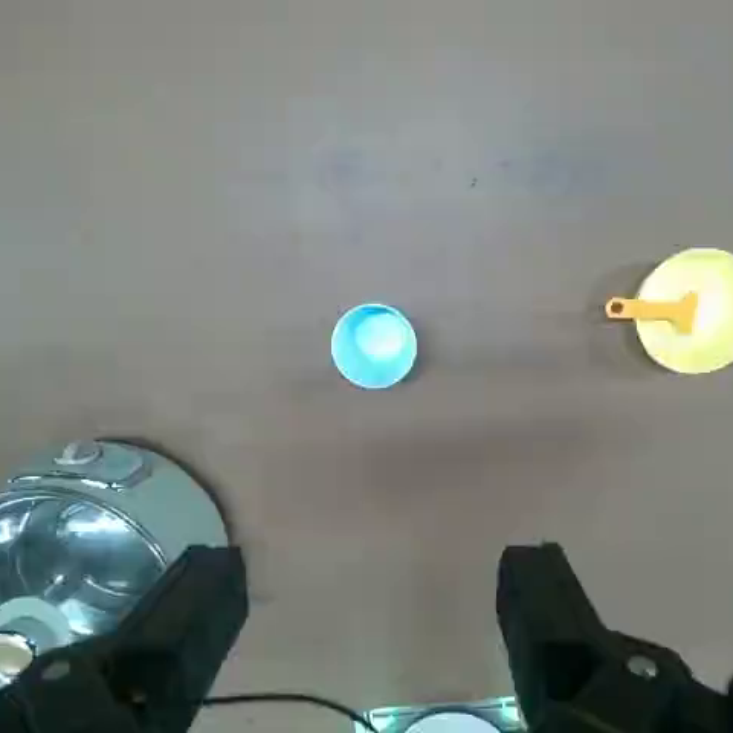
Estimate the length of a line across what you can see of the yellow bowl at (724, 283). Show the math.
Actual size ~ 11.8 cm
Opposite edges: (698, 249), (698, 373)
Size in pixels = 373 - 249 = 124 px
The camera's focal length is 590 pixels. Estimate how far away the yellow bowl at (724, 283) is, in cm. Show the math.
Distance from the camera = focal length * actual size / size in pixels = 590 * 11.8 / 124 = 56.1 cm
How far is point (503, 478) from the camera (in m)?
0.64
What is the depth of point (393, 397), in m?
0.62
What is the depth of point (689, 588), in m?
0.66
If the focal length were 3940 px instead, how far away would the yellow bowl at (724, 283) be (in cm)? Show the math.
Distance from the camera = focal length * actual size / size in pixels = 3940 * 11.8 / 124 = 374.9 cm
